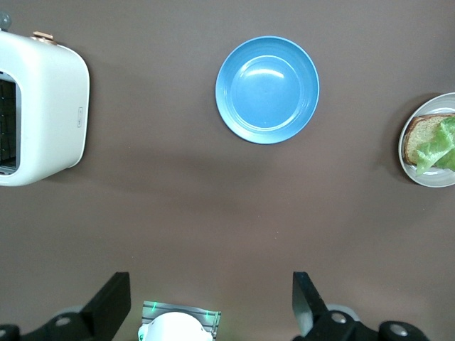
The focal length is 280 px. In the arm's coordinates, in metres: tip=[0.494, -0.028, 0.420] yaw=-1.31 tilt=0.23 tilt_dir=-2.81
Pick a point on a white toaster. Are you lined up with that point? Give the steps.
White toaster: pixel (45, 82)
Spot straight below the gripper: (221, 139)
Gap right in the picture ≈ -0.251 m
Gap up in the picture ≈ 0.119 m
Picture right, in the arm's axes = (cos(yaw), sin(yaw)) = (cos(-1.31), sin(-1.31)) = (0.258, -0.966)
Picture up, in the arm's axes = (-sin(yaw), cos(yaw)) = (0.966, 0.258)
Move = gap right × picture right + gap up × picture up = -0.251 × (0.258, -0.966) + 0.119 × (0.966, 0.258) = (0.050, 0.273) m
Goal = tip + move = (0.494, -0.028) + (0.050, 0.273) = (0.544, 0.245) m
Distance to move = √(0.050² + 0.273²) = 0.278 m
Lined up (within 0.02 m)? 0.278 ≥ 0.02, so no
